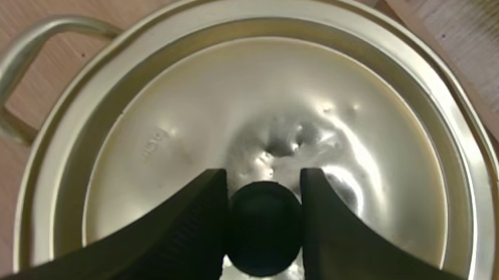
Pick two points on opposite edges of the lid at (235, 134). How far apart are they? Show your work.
Actual span ~ 16.6 cm
Opposite edges: (48, 117), (495, 160)
Span in pixels = sqrt((495 - 48)**2 + (160 - 117)**2) = 449 px
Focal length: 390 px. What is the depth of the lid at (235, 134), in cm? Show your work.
Depth = focal length * actual span / span in pixels = 390 * 16.6 / 449 = 14.4 cm
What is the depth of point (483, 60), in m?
0.218
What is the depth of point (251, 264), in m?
0.114
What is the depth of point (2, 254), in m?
0.204
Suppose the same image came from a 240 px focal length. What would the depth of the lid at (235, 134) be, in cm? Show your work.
Depth = focal length * actual span / span in pixels = 240 * 16.6 / 449 = 8.9 cm
